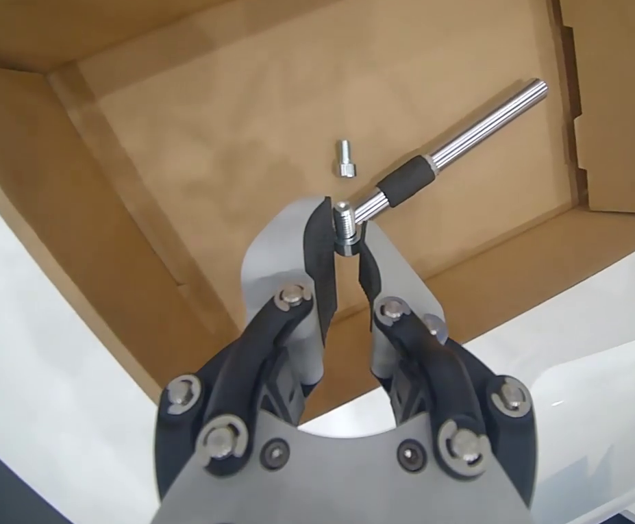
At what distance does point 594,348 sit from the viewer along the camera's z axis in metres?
0.319

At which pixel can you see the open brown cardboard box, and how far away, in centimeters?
[183, 137], 17.6 centimeters

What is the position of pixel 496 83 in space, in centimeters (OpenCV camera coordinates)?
(11.7, -11.6, 19.4)

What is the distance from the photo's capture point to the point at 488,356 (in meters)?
0.291

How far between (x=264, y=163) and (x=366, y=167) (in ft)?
0.207

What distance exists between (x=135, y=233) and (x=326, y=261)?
122 mm

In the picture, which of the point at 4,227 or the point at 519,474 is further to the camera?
the point at 4,227

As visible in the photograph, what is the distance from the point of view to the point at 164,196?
18.6 centimetres

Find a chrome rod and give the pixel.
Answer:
[467,140]

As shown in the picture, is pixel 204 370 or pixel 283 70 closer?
pixel 204 370

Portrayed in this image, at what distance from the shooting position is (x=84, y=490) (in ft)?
0.867

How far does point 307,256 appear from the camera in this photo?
110 millimetres

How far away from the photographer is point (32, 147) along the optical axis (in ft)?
0.424

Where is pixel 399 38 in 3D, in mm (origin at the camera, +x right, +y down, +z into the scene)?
(47, -131, 175)

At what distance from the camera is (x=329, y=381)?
0.212 meters

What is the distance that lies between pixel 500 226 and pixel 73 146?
27.2 centimetres

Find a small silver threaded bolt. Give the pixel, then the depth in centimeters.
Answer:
(344, 225), 13.2 centimeters

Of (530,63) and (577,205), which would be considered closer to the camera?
(530,63)

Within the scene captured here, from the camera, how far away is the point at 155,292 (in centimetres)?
18.2

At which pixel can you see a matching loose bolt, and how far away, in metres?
[344,167], 0.190 metres

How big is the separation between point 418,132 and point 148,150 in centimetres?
15.9
